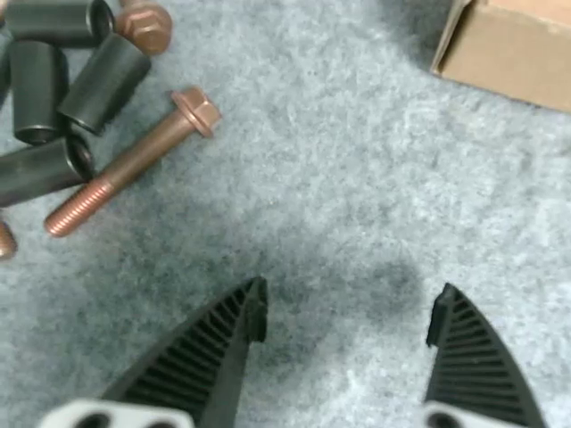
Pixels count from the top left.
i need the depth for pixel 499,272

12.7 cm

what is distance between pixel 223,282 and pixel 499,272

8.8 cm

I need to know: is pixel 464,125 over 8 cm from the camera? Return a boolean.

True

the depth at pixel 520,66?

11.6 cm

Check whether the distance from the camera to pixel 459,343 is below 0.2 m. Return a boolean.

True

